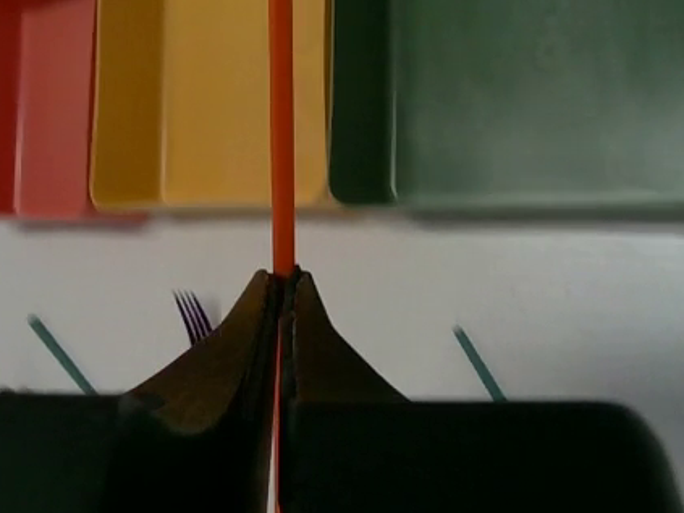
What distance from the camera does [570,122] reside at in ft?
0.995

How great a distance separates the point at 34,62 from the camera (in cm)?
53.4

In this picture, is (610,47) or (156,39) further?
(156,39)

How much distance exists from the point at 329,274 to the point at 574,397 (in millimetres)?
147

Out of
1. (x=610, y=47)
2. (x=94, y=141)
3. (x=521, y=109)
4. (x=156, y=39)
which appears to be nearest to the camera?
(x=610, y=47)

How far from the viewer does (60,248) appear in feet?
1.682

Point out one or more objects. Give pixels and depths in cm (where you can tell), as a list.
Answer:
- orange chopstick [282, 62]
- yellow box [219, 62]: 42.2 cm

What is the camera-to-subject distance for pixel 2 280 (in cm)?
55.7

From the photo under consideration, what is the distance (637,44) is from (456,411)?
0.993 ft

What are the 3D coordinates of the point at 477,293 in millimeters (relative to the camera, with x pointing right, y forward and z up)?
(69, 328, -19)

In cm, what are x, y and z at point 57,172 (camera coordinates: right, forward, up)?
(-23.8, 51.4, 7.0)

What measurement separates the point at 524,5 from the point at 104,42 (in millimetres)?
262

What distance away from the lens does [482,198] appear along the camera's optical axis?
1.071 feet

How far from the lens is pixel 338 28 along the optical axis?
306mm

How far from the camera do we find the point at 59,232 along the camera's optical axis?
1.687 feet

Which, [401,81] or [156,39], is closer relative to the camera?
[401,81]

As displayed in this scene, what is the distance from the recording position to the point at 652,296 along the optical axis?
11.27 inches

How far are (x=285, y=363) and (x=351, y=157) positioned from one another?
0.775 feet
